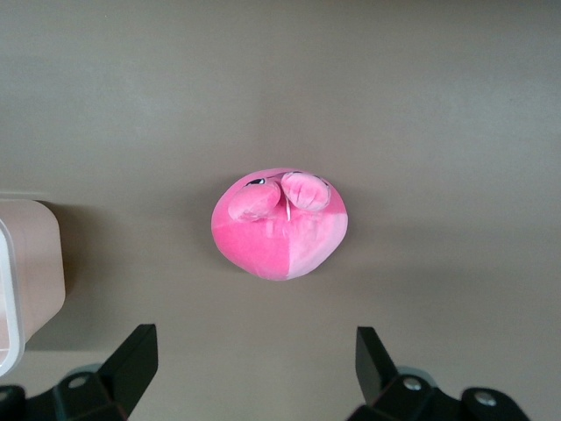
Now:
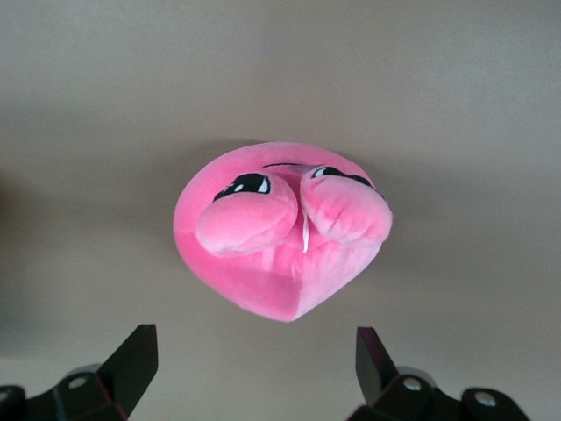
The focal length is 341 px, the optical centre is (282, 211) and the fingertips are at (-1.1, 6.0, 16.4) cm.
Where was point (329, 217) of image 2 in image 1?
[295, 192]
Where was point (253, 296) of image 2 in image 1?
[263, 257]
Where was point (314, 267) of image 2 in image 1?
[295, 229]
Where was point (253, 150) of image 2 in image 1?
[257, 173]
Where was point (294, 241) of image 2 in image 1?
[282, 215]
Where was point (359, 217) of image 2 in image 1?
[309, 188]
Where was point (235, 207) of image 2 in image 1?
[247, 190]
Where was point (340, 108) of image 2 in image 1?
[312, 146]
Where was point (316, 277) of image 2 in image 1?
[298, 236]
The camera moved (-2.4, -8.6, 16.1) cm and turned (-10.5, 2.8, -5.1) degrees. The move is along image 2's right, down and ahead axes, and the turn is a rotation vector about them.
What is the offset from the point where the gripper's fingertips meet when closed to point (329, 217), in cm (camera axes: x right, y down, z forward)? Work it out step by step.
In image 1: (295, 192)
Lens distortion: small
Without the rotation = (295, 192) rotated by (10.5, -2.8, 5.1) degrees = (283, 129)
Parallax in y = 129 - 217 = -88 px
Pixels from centre = 129 - 211 = -82 px
Depth = (focal length · move down - pixels from centre · move ahead) / parallax = (341 · (-8.6) - (-82) · 16.1) / (-88) = (-2932.6 - (-1320.2)) / (-88) = -1612.4 / (-88) = 18.3 cm
Right of the camera = (x - centre x) · depth / focal length = (329 - 282) · 18.3 / 341 = 2.5 cm
Down from the camera = (y - centre y) · depth / focal length = (217 - 211) · 18.3 / 341 = 0.3 cm
From the fingertips = (right, down, depth) - fingertips = (2.5, 0.3, 18.3) - (-1.1, 6.0, 16.4) = (3.6, -5.7, 1.9) cm
Would closing now pinch that exact spot? no
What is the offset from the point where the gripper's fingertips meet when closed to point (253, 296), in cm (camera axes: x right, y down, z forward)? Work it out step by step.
In image 1: (263, 257)
Lens distortion: small
Without the rotation = (263, 257) rotated by (10.5, -2.8, 5.1) degrees = (245, 192)
Parallax in y = 192 - 296 = -104 px
Pixels from centre = 192 - 211 = -19 px
Depth = (focal length · move down - pixels from centre · move ahead) / parallax = (341 · (-8.6) - (-19) · 16.1) / (-104) = (-2932.6 - (-305.9)) / (-104) = -2626.7 / (-104) = 25.3 cm
Right of the camera = (x - centre x) · depth / focal length = (253 - 282) · 25.3 / 341 = -2.2 cm
Down from the camera = (y - centre y) · depth / focal length = (296 - 211) · 25.3 / 341 = 6.3 cm
From the fingertips = (right, down, depth) - fingertips = (-2.2, 6.3, 25.3) - (-1.1, 6.0, 16.4) = (-1.1, 0.3, 8.9) cm
Would closing now pinch that exact spot? no
